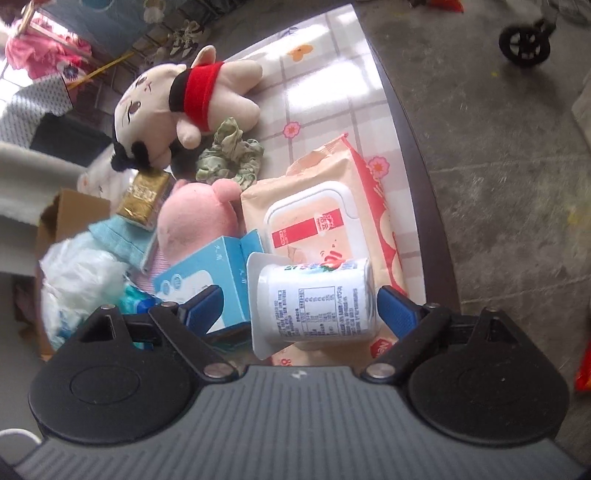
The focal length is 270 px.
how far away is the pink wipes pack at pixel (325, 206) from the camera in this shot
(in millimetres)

201 mm

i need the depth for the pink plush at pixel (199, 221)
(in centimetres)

25 cm

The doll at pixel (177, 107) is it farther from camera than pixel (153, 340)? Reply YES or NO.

YES

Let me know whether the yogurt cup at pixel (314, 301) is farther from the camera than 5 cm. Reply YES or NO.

YES

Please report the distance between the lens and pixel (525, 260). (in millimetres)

491 mm

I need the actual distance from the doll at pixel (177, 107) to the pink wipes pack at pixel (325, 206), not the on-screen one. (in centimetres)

22 cm

